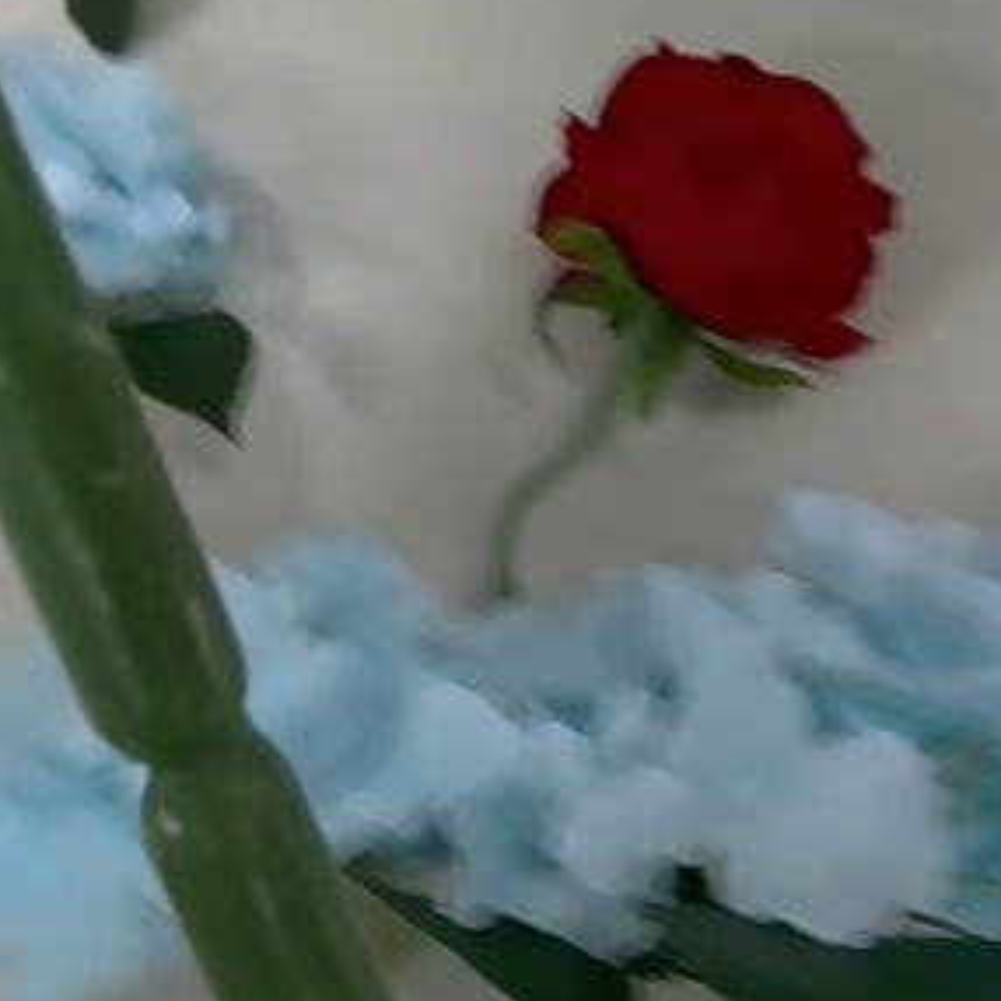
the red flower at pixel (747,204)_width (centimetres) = 7.9
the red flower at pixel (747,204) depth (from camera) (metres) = 0.316
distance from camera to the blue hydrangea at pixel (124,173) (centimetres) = 41.8
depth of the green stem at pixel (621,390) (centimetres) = 38.0
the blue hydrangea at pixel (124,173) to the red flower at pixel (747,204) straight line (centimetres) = 20.5
